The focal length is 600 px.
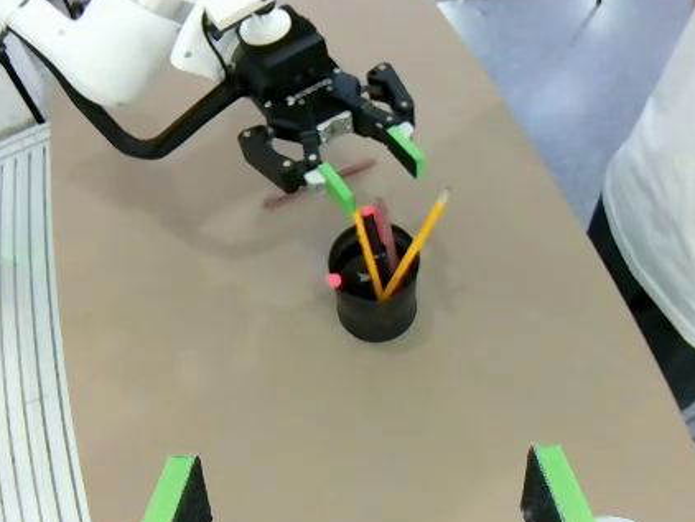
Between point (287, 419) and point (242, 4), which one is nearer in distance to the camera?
point (242, 4)

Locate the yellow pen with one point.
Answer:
(417,239)

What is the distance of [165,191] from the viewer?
71.6 centimetres

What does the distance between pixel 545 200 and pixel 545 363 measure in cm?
19.9

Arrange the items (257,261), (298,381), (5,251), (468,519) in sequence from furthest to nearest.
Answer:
(5,251) → (257,261) → (298,381) → (468,519)

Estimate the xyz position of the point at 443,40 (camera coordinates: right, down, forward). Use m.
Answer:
(0.136, -0.316, 0.810)

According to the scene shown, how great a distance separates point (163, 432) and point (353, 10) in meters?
0.65

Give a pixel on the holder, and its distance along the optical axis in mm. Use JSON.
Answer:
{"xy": [376, 307], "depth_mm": 533}

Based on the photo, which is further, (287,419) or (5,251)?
(5,251)

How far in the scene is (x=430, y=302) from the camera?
2.023 ft

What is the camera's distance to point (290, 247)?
2.174 ft

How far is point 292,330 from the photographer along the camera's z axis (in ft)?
2.01

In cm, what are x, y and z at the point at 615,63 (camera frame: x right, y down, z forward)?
(102.2, -77.2, 206.8)

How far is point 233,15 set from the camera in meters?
0.40

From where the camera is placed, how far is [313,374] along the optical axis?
58.9 cm

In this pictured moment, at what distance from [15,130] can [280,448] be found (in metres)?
1.14

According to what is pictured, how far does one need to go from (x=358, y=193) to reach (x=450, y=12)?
6.076 ft

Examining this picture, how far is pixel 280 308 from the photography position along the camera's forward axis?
2.059 ft

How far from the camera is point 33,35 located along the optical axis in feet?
1.63
